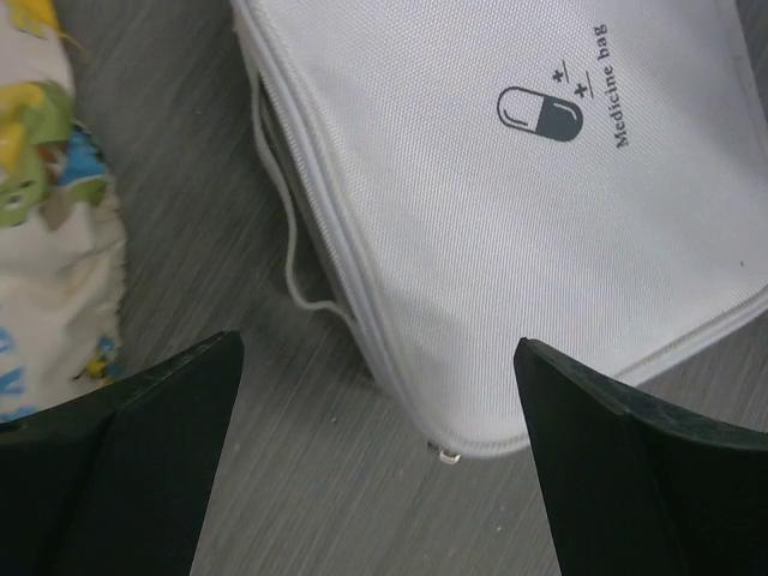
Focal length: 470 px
To be level with the pill logo, the gripper must still advance 9.9 cm.
Taken left-right from the claw, the pill logo is located 6.8 cm right.
